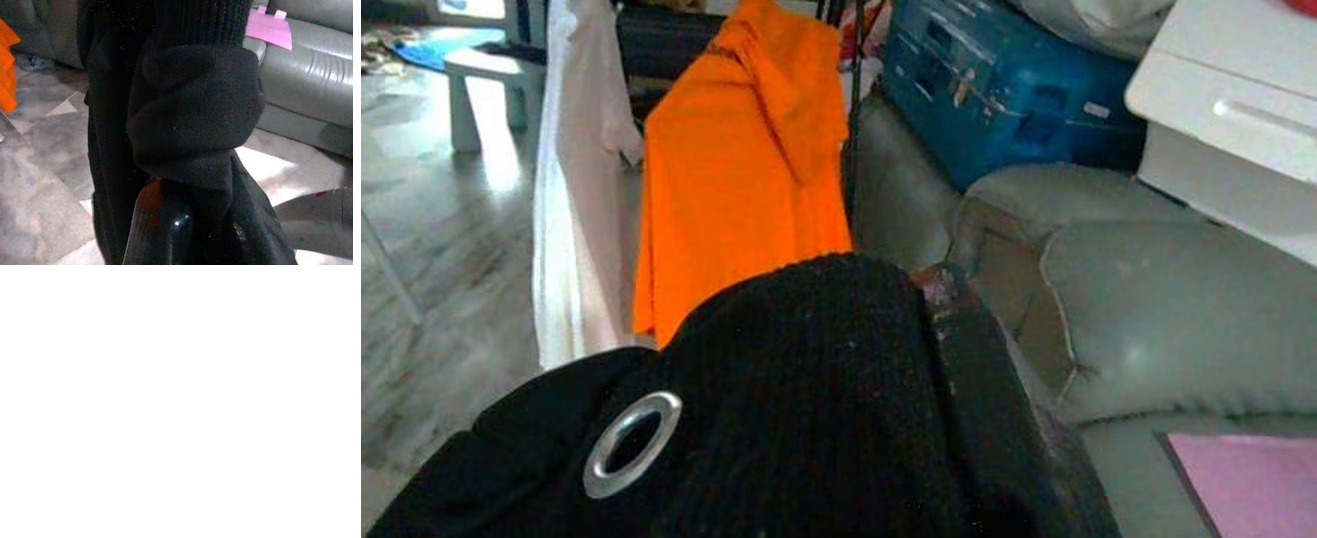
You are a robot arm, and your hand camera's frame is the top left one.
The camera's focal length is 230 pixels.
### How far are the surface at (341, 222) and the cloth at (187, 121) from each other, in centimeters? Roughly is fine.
37 centimeters

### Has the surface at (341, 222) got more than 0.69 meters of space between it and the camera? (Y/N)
N

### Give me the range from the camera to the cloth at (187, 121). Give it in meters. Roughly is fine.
0.05 meters

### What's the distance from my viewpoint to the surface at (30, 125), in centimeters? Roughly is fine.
97 centimeters

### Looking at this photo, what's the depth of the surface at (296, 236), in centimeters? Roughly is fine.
39 centimeters

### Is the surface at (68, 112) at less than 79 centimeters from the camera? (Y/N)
N

